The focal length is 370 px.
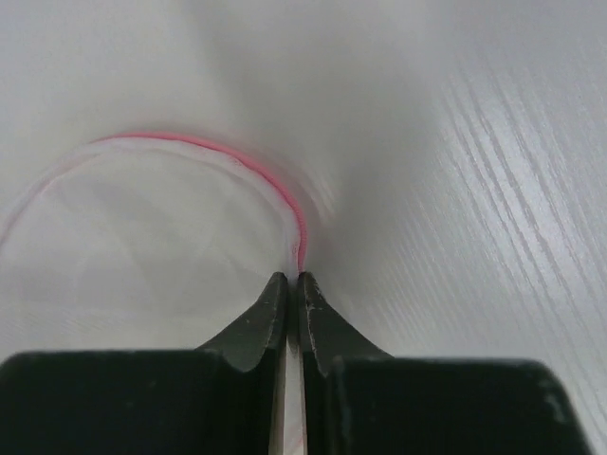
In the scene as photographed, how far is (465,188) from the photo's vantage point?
12.6 centimetres

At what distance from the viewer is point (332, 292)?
0.15m

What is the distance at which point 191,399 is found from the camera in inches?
1.23

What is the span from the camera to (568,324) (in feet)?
0.42

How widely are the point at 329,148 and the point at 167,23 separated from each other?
3.13 inches

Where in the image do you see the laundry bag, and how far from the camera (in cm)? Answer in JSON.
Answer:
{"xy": [142, 237], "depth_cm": 15.4}

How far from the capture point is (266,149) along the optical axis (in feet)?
0.47

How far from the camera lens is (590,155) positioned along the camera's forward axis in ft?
0.38

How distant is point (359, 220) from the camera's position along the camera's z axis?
0.453 ft

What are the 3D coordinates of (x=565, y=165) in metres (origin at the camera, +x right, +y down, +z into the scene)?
(0.083, -0.021, 0.117)

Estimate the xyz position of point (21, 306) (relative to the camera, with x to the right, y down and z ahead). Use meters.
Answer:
(-0.137, 0.037, 0.178)

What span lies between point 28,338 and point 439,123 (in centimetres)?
21.1

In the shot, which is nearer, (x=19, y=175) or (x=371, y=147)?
(x=371, y=147)

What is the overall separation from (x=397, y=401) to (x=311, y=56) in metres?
0.12

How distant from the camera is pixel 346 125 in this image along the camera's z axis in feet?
0.43

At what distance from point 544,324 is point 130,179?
0.542 feet

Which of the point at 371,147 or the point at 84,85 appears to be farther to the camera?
the point at 84,85

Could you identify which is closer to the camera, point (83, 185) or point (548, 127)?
point (548, 127)
